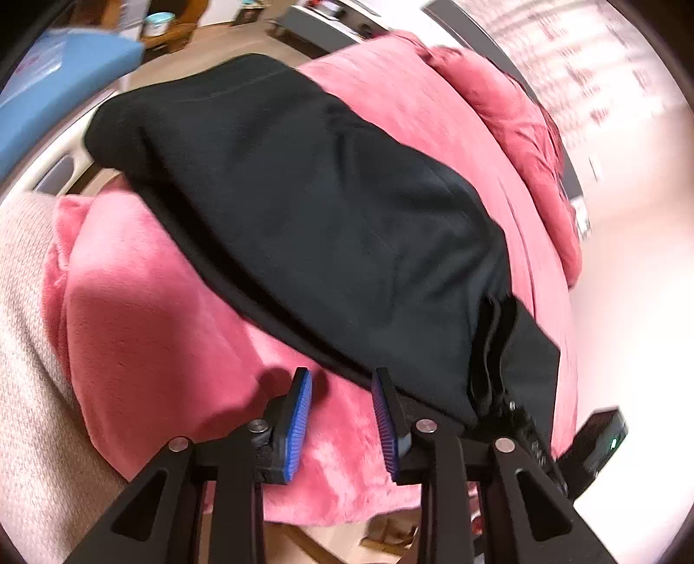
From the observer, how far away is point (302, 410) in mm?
91

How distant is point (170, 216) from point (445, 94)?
0.841 metres

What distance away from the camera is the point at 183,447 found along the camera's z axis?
6.1 cm

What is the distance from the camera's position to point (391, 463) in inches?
2.73

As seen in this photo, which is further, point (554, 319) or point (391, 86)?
point (554, 319)

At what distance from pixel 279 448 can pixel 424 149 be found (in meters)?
0.386

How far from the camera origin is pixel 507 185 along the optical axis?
62.2 cm

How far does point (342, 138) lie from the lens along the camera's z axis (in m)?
0.183

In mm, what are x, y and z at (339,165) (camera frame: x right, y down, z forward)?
(-1, -98, 176)

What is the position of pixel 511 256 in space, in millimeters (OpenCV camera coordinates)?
(321, -85, 420)

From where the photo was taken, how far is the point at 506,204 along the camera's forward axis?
52.1 cm

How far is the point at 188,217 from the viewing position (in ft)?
0.374

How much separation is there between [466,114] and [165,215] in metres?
0.916

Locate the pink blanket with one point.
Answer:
(151, 338)

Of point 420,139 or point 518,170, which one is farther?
point 518,170

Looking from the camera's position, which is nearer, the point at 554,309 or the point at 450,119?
the point at 450,119

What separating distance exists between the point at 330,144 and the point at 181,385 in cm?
18.4

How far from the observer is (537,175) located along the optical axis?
919mm
